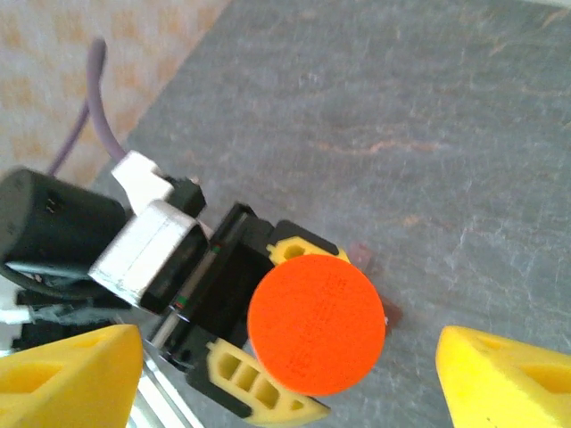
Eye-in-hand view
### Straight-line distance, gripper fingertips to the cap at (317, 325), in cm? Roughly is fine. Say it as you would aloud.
Three centimetres

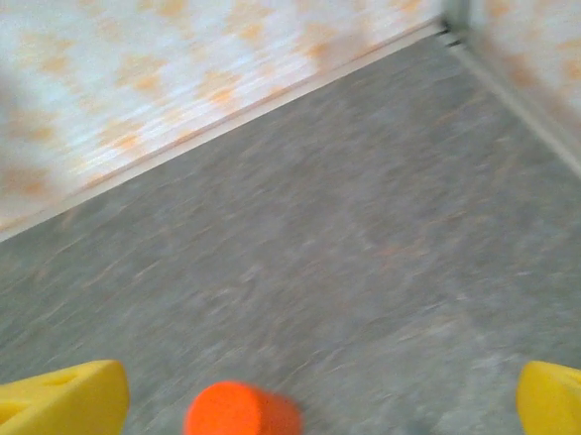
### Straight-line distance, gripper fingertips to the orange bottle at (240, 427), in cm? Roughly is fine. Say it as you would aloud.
Eighteen centimetres

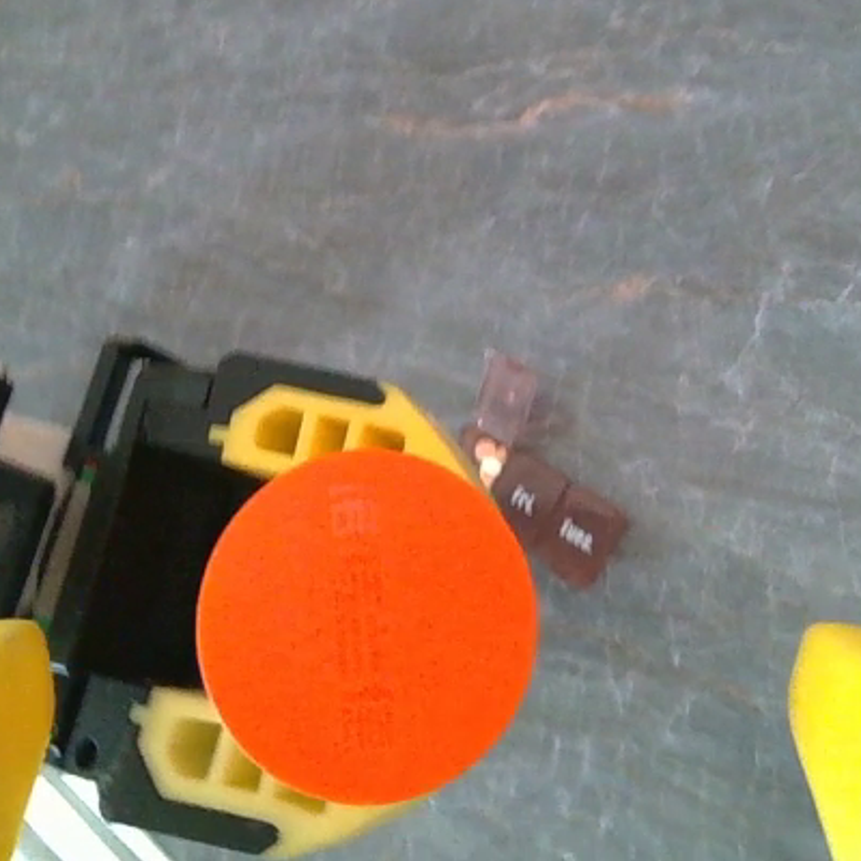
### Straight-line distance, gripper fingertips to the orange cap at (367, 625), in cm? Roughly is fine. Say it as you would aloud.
Three centimetres

